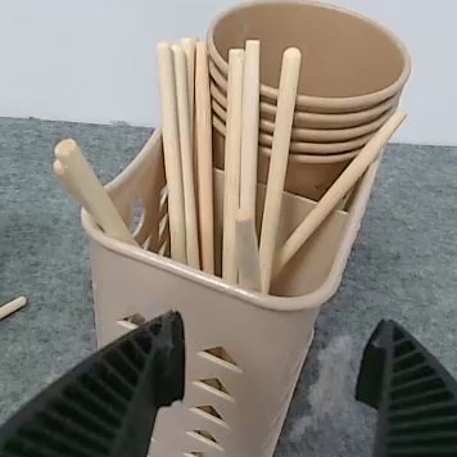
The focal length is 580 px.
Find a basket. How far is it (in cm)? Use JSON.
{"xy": [229, 336], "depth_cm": 16.5}
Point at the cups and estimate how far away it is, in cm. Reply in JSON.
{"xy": [312, 71], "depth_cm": 24.9}
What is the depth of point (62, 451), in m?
0.089
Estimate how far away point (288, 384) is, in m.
0.186
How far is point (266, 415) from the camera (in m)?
0.191
